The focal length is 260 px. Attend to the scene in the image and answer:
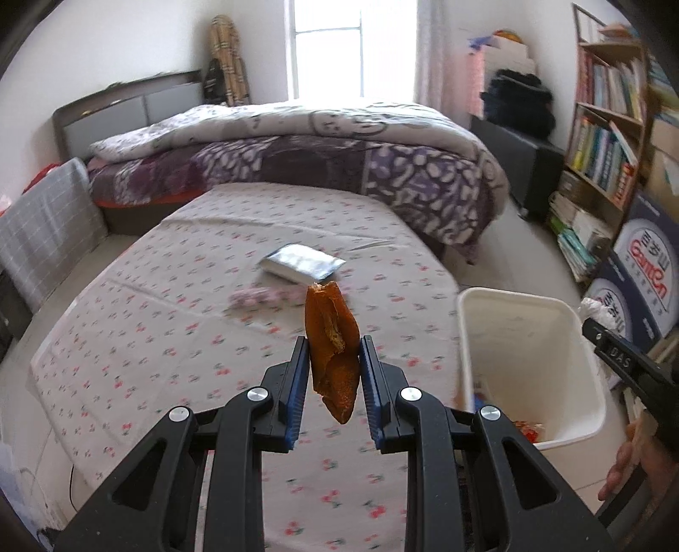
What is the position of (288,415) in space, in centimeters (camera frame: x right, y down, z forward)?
(-1.4, 3.9, 6.9)

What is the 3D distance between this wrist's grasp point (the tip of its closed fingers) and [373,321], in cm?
16.7

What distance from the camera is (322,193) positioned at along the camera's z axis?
20.90 inches

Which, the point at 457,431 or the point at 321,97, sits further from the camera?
the point at 321,97

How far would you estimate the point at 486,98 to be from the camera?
3.976 ft

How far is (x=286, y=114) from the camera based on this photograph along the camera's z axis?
2.046 feet

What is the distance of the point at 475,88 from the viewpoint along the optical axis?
4.765ft

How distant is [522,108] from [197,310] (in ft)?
6.24

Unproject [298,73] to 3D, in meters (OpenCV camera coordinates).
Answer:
(-0.364, -2.126, 2.022)

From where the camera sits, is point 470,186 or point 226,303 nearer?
point 226,303

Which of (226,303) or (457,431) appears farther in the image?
(226,303)

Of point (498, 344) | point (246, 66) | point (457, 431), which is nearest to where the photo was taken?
point (457, 431)

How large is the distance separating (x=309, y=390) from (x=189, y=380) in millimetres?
131

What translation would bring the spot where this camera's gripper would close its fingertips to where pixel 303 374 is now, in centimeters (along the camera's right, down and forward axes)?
(-1.1, -0.1, -3.8)

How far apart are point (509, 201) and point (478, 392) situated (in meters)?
1.23

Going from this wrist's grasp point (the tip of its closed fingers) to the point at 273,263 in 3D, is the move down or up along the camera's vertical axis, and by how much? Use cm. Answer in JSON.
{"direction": "up", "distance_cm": 6.0}

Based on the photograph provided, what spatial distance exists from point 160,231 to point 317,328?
52.3 cm

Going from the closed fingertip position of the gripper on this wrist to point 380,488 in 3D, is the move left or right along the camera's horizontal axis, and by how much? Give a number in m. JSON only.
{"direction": "right", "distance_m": 0.037}

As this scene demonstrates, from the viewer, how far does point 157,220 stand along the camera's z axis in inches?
33.36

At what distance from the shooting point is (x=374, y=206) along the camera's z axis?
1.646 ft

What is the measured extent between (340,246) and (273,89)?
2.71 m

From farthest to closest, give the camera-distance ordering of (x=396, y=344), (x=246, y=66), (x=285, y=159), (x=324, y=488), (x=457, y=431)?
(x=246, y=66), (x=285, y=159), (x=396, y=344), (x=324, y=488), (x=457, y=431)

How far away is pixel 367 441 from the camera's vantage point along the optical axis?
193 millimetres

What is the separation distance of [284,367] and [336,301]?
0.106 ft

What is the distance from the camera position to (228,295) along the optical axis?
326 mm

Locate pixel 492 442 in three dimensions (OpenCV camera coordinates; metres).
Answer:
(0.041, 0.042, 0.049)

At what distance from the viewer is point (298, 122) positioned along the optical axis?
0.61 m
